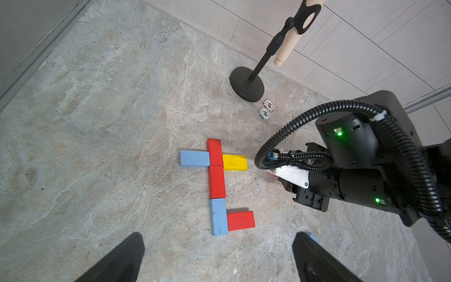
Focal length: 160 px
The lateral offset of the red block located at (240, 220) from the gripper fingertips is four centimetres right.
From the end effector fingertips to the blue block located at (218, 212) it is twenty-one centimetres.
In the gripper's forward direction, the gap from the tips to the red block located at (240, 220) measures fifteen centimetres.
